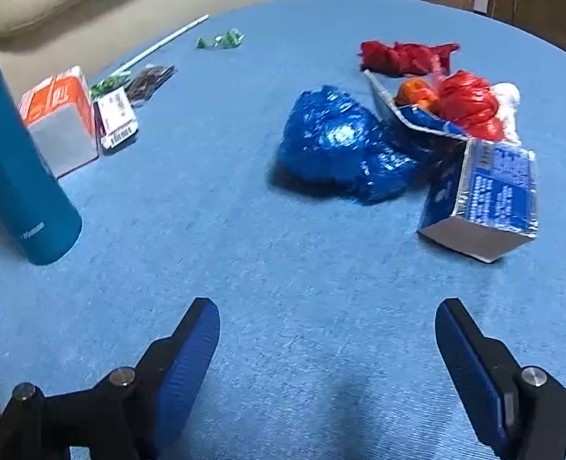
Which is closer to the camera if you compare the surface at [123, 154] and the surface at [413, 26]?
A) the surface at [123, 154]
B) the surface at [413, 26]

A

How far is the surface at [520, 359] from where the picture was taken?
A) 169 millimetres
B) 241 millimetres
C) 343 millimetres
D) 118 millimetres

A

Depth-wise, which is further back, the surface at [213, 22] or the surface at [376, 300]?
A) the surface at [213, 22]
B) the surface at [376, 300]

A

